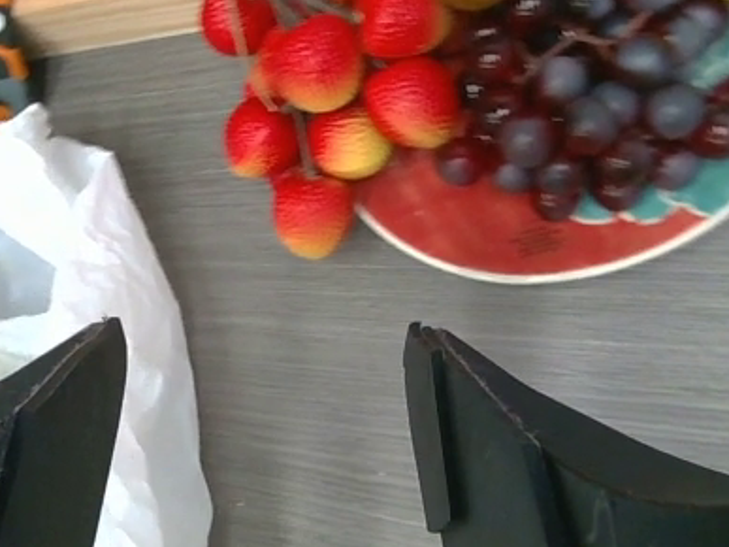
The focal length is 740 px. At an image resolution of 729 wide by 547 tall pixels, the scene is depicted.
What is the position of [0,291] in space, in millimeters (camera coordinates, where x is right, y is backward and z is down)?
(-189, -366, 10)

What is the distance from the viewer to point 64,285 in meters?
0.32

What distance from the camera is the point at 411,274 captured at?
1.157 feet

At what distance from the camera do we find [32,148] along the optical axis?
1.123ft

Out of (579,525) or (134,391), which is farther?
(134,391)

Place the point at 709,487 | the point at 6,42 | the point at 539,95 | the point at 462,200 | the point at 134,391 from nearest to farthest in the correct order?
the point at 709,487
the point at 539,95
the point at 134,391
the point at 462,200
the point at 6,42

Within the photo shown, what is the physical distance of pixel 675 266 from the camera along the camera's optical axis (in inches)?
12.37

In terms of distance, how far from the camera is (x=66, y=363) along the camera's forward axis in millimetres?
111

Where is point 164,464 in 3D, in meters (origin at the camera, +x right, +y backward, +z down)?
(-0.083, -0.300, 0.079)

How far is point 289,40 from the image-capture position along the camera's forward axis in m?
0.29

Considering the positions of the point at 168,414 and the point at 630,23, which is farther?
the point at 168,414

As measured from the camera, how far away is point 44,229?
0.34 meters

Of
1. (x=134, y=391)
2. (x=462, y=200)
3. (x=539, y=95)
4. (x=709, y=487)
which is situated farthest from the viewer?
(x=462, y=200)

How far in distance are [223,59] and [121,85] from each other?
73 millimetres

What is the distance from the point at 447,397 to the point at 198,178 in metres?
0.31

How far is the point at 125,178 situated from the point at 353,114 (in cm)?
17.9

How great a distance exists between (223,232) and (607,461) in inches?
13.02

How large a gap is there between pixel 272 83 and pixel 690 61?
0.538ft

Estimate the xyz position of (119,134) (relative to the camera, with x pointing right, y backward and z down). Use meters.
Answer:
(-0.149, -0.434, -0.084)

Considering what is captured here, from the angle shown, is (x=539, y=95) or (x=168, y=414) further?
(x=168, y=414)

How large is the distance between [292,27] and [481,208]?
11.3 cm

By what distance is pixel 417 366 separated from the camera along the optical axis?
0.499 ft

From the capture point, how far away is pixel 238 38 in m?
0.34
